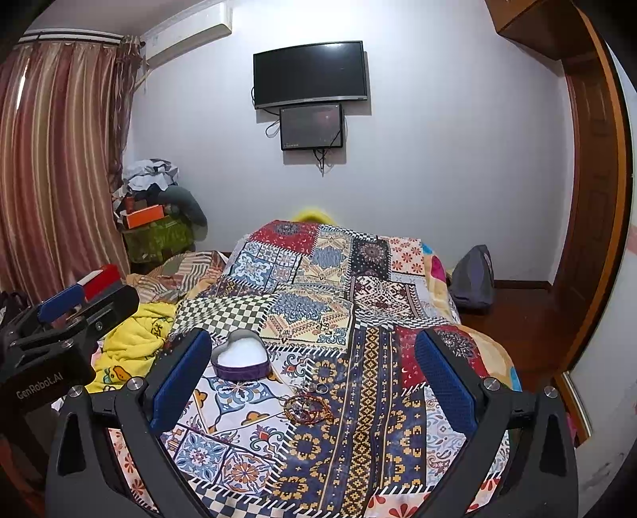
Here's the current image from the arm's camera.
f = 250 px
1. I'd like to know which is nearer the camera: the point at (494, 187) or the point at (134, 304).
the point at (134, 304)
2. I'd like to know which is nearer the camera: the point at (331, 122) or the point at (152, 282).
the point at (152, 282)
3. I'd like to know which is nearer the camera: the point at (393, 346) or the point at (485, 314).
the point at (393, 346)
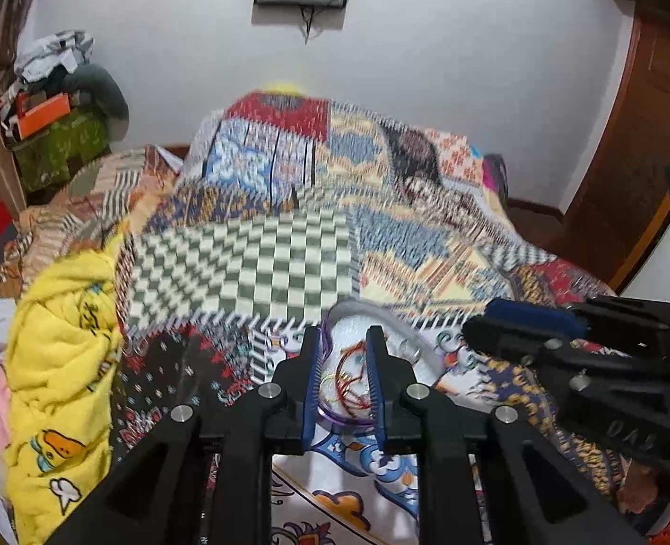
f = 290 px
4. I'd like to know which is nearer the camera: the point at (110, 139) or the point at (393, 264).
the point at (393, 264)
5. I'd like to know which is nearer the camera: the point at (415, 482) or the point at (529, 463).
the point at (529, 463)
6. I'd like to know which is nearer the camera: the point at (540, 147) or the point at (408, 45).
the point at (408, 45)
